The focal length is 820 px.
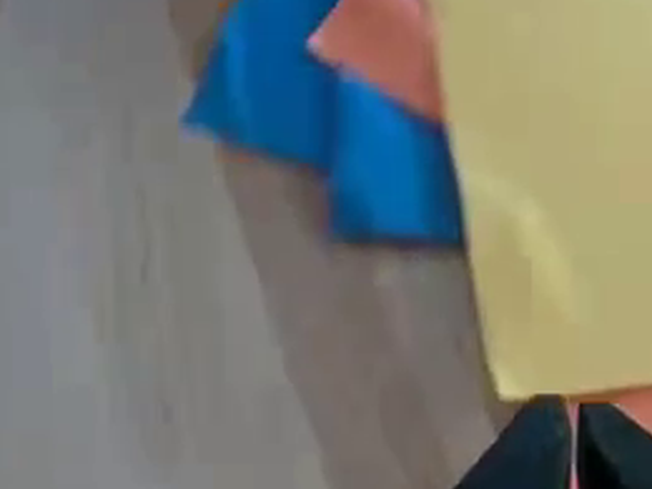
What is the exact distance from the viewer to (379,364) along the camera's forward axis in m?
0.212

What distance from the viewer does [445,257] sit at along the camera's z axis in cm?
22.3

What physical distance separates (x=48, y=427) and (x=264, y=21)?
5.06 inches

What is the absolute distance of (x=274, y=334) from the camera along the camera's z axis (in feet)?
0.712

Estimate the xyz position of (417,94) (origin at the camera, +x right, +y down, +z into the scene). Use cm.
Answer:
(2.7, -4.3, 23.6)

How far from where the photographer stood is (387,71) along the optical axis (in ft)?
0.786

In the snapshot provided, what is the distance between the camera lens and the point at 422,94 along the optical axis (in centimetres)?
23.6

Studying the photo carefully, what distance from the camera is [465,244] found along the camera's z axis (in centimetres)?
21.9

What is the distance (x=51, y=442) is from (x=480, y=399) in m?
0.105

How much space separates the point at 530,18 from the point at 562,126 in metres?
0.039

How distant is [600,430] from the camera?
8.7 centimetres

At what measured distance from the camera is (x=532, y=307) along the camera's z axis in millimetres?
209

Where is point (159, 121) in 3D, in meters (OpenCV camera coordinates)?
(-0.045, -0.034, 0.244)

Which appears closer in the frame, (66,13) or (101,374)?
(101,374)

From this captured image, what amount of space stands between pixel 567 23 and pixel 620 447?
0.191 meters

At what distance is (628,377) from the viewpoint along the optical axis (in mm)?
200

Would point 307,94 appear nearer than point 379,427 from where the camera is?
No

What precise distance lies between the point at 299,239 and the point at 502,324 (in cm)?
6.0

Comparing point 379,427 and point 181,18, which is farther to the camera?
point 181,18

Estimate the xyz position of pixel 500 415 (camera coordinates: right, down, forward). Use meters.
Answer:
(0.045, 0.044, 0.205)
